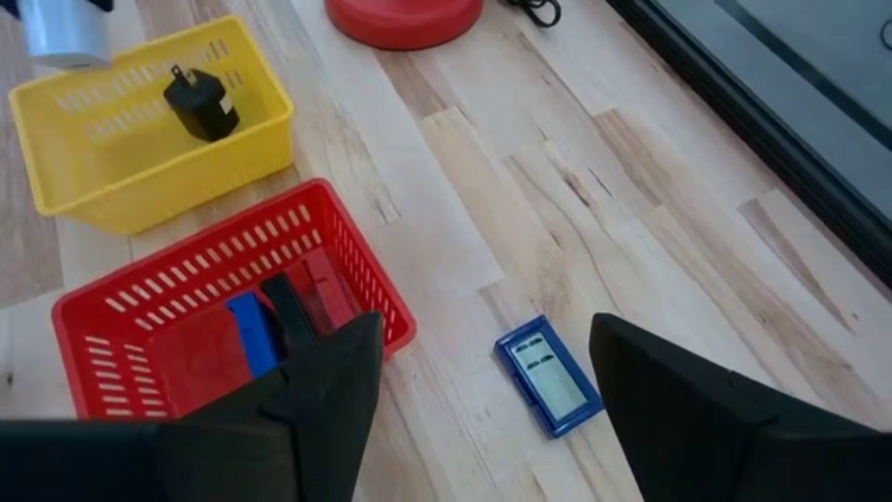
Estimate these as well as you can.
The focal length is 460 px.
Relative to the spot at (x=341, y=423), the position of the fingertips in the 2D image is higher.
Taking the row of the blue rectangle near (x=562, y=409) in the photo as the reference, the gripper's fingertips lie above it.
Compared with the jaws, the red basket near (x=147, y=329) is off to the left.
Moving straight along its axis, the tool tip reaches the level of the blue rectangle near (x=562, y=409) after 111mm.
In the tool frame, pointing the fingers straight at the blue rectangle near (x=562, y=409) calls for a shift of 54mm to the right and 114mm down.
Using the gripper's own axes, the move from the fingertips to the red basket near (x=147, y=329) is 189mm to the left, 80mm down and 139mm forward.
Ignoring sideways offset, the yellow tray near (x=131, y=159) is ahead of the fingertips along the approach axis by 241mm.
